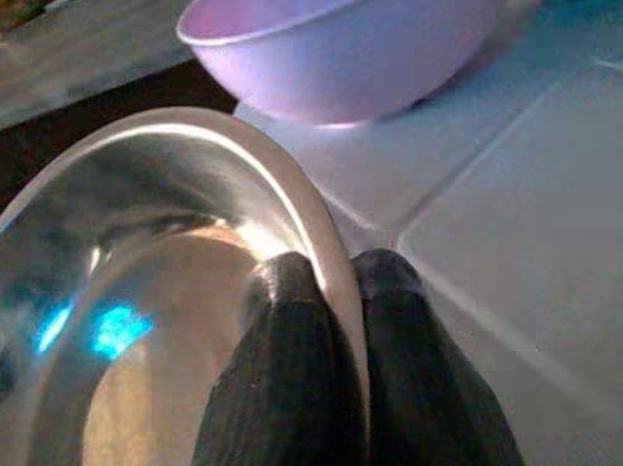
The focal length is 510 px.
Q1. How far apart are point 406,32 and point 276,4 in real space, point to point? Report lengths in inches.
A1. 4.7 in.

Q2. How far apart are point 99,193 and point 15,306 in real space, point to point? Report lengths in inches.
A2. 2.0 in.

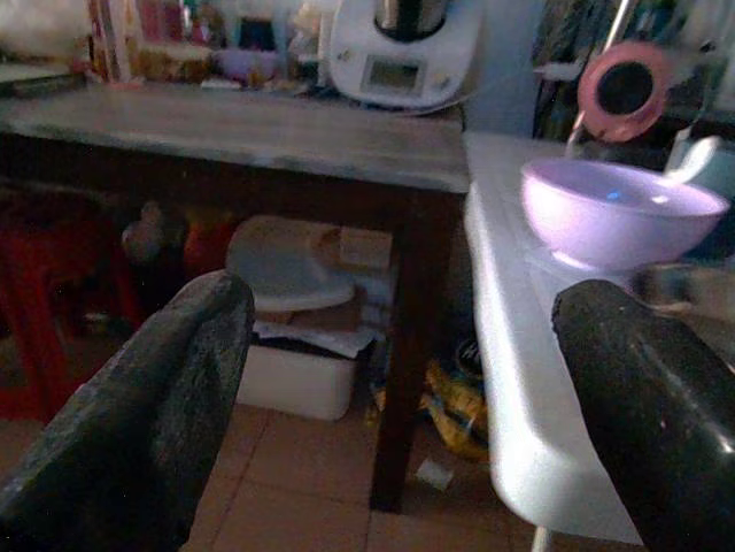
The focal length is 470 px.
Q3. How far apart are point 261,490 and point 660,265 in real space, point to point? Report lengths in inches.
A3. 33.0 in.

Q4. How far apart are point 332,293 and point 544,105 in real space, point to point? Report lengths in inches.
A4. 24.1 in.

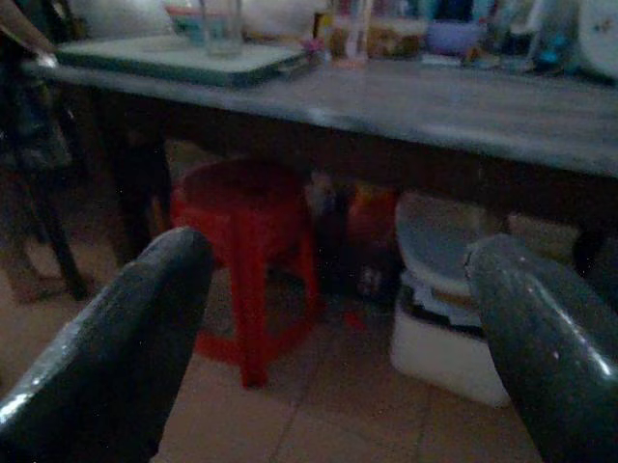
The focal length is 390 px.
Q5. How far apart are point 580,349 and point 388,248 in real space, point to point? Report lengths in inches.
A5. 38.2 in.

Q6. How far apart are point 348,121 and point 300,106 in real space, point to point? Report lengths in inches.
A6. 2.4 in.

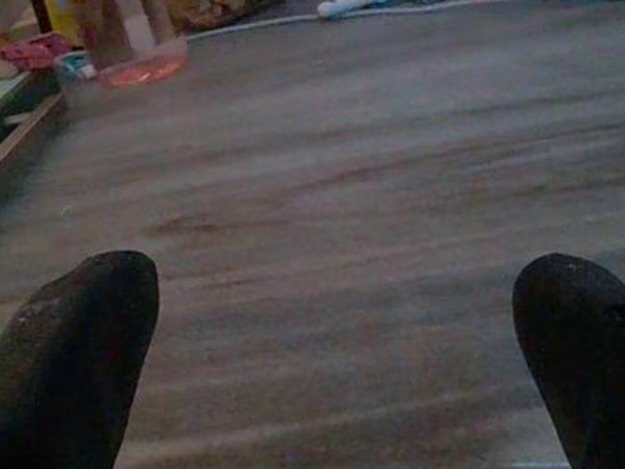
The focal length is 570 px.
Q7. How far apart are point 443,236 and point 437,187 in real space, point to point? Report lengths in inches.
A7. 1.4 in.

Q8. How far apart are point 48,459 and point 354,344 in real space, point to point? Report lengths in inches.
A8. 5.2 in.

